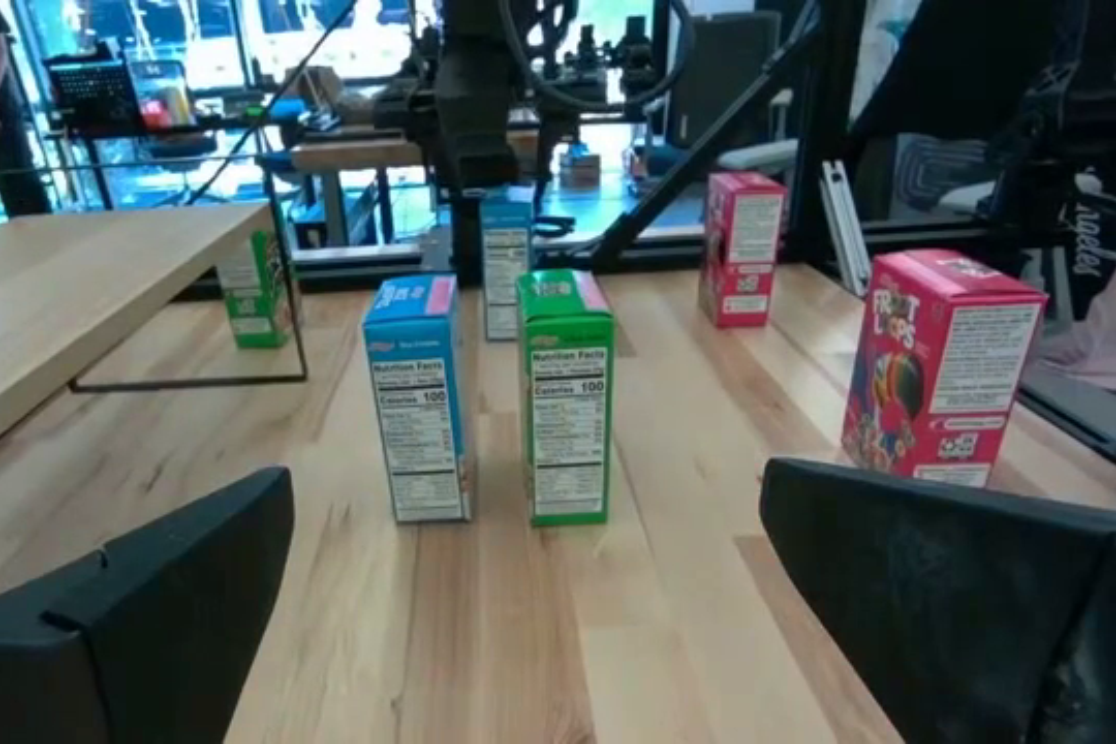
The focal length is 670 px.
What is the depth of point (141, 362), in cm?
64.2
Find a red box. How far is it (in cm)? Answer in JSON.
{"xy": [949, 323], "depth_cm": 32.0}
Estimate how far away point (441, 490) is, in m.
0.380
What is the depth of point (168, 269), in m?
0.350
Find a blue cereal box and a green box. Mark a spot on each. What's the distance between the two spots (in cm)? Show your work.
Blue cereal box: at (412, 319), depth ≈ 33.6 cm
Green box: at (565, 308), depth ≈ 33.3 cm
Offset across the image ≈ 7.6 cm
Depth offset = 33.6 − 33.3 = 0.3 cm
Distance = √(offset across the image² + depth offset²) = √(7.6² + 0.3²) = 7.6 cm
